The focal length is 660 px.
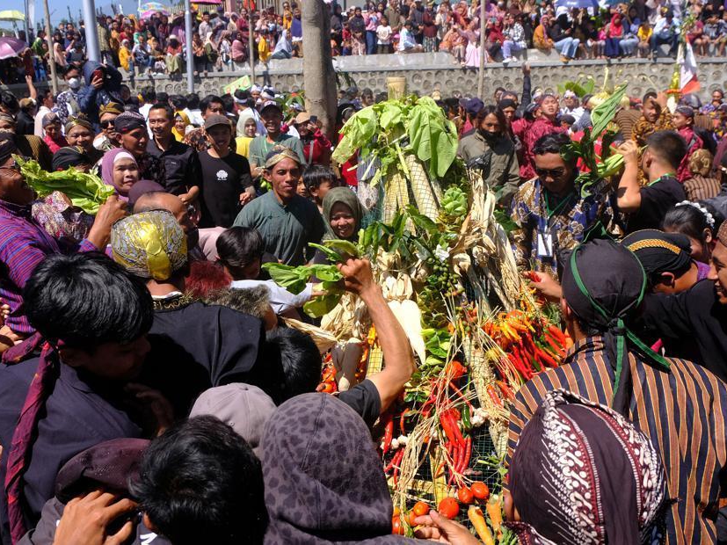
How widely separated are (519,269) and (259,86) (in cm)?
1896

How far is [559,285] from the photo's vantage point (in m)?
3.25

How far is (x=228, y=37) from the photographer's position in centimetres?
2314

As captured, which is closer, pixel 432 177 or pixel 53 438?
pixel 53 438

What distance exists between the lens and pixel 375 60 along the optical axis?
70.3ft

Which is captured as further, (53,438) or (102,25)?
(102,25)

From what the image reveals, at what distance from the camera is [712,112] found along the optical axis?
11.5m

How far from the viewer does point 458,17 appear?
857 inches

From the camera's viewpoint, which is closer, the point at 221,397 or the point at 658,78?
the point at 221,397

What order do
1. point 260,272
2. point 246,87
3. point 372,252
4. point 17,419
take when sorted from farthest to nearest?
point 246,87
point 260,272
point 372,252
point 17,419

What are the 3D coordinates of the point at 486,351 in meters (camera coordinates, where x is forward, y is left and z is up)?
(2.98, -0.55, -0.35)

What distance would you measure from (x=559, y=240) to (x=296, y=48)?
2059cm

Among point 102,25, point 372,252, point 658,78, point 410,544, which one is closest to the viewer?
point 410,544

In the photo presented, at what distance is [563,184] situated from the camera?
4.05 metres

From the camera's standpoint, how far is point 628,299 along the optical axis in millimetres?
2075

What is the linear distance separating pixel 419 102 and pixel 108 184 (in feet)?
8.38

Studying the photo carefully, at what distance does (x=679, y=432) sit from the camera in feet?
6.73

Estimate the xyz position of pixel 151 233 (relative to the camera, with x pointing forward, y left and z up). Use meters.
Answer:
(2.38, 0.77, 0.14)

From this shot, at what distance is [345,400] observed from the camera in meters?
2.22

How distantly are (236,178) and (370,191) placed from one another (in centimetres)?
202

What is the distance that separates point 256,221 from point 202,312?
101 inches

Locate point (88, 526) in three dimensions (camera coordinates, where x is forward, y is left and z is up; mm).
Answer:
(1586, 673, -622)

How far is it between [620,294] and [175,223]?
160 centimetres
